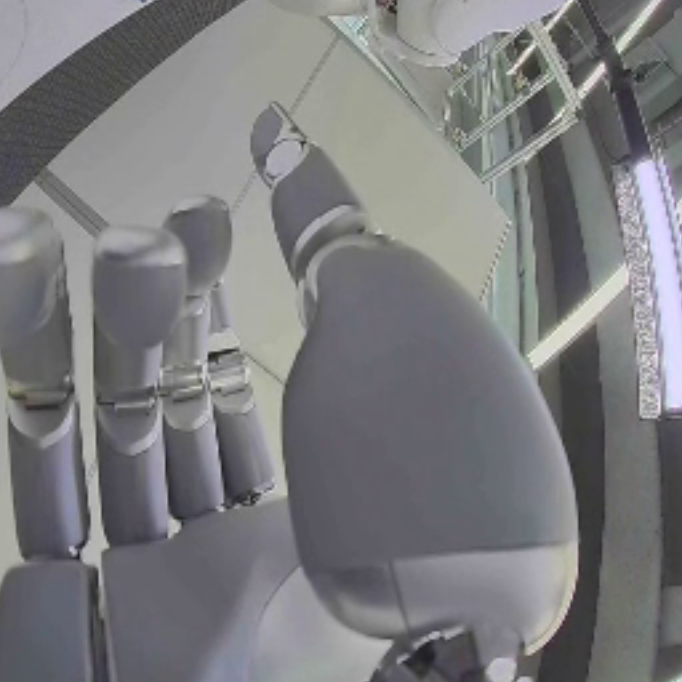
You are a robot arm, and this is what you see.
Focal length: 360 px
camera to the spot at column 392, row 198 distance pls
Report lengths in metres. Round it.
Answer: 1.19m.
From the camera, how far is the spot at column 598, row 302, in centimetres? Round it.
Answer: 146cm.
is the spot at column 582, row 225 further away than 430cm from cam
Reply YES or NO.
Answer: NO.
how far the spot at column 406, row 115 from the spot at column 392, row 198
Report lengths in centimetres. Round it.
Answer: 24cm.
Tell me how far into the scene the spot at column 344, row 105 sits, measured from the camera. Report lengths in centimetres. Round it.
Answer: 109cm.
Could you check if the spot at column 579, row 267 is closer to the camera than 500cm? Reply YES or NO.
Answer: YES.
